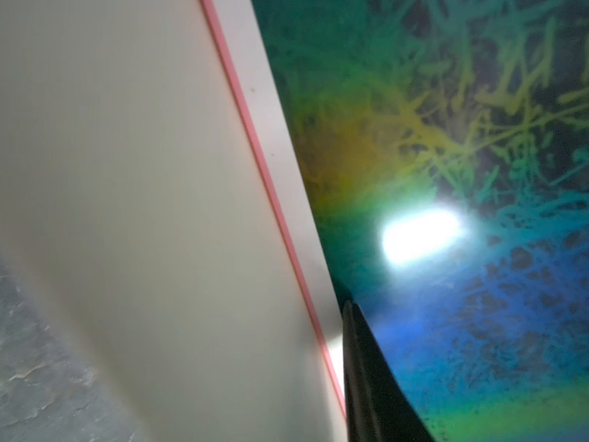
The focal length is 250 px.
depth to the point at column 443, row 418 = 0.121 m
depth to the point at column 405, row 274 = 0.095 m
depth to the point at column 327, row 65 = 0.065 m
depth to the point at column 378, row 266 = 0.095 m
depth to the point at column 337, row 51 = 0.063 m
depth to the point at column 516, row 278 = 0.087 m
